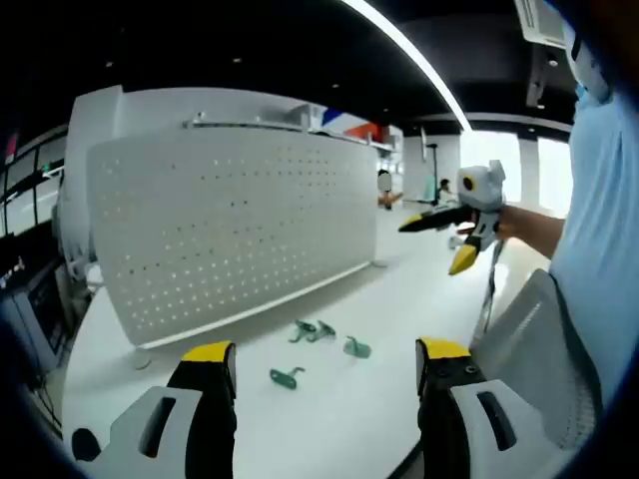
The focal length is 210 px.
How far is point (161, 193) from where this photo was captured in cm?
26.0

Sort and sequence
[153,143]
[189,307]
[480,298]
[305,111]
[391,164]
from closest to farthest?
[153,143], [189,307], [480,298], [305,111], [391,164]

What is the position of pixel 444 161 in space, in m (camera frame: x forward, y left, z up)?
(4.219, -2.929, 2.016)

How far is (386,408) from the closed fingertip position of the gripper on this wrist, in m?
0.19

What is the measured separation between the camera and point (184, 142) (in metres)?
0.26

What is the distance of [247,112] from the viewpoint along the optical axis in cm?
245.6

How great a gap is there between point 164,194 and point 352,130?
433.0cm

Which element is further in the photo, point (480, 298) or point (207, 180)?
point (480, 298)

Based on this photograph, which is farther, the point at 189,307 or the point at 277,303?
the point at 277,303

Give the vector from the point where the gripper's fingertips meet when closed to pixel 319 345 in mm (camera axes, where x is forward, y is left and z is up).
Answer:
(204, 4, -118)

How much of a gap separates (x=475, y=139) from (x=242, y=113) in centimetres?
487.8

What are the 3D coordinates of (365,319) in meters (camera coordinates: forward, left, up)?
(0.393, -0.084, -0.147)

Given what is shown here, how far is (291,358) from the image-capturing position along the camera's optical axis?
29.8 centimetres

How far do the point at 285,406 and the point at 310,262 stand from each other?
0.34 metres

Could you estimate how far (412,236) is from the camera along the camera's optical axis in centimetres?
101.6

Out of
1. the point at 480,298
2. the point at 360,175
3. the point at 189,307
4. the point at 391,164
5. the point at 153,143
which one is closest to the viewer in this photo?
the point at 153,143

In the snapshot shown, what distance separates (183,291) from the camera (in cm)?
31.2

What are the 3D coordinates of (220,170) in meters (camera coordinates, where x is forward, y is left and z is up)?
(0.321, 0.178, 0.129)

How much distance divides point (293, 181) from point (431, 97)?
170.17 inches

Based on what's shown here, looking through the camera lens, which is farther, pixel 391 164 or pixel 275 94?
pixel 391 164

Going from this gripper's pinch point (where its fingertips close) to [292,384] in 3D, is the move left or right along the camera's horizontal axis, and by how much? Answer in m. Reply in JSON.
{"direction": "left", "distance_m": 0.038}

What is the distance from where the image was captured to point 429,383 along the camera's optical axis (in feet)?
0.21

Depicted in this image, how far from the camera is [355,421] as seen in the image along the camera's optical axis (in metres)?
0.18

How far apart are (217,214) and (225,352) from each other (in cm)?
30.3

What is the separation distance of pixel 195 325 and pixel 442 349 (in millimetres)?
406

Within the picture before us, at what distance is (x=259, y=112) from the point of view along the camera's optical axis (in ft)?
8.43

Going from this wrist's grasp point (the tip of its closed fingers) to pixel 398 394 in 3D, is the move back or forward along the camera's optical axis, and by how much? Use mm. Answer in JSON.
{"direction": "forward", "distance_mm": 92}
